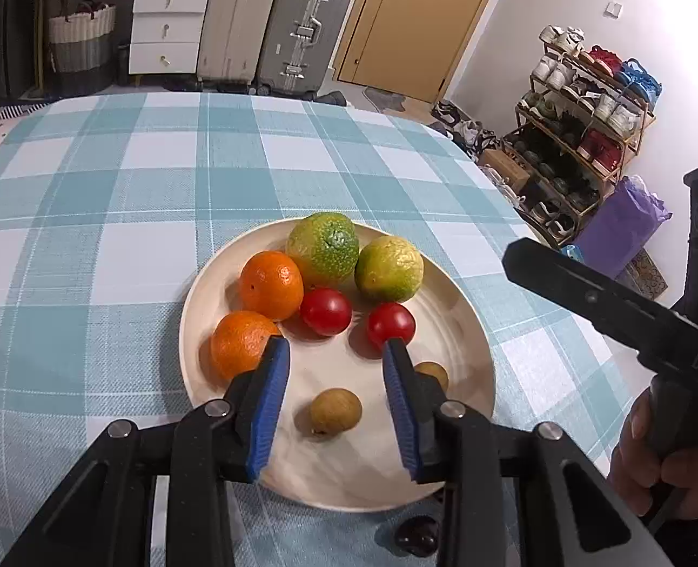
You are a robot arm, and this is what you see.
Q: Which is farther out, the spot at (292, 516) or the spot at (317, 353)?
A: spot at (317, 353)
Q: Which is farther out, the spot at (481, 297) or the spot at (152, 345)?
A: spot at (481, 297)
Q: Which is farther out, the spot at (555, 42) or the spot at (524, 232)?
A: spot at (555, 42)
